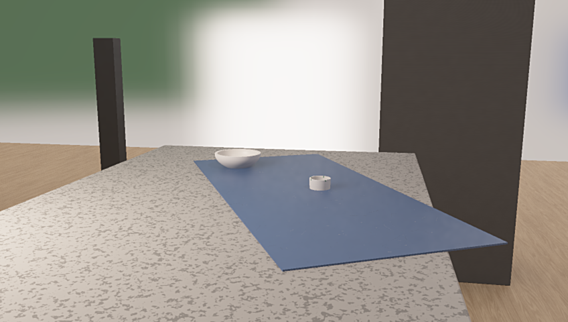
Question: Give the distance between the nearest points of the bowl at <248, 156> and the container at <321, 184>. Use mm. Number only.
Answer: 163

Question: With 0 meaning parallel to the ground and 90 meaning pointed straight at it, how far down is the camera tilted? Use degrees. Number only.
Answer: 11

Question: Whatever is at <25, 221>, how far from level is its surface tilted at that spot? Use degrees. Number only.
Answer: 0

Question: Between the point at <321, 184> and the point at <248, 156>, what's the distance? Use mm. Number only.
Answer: 193

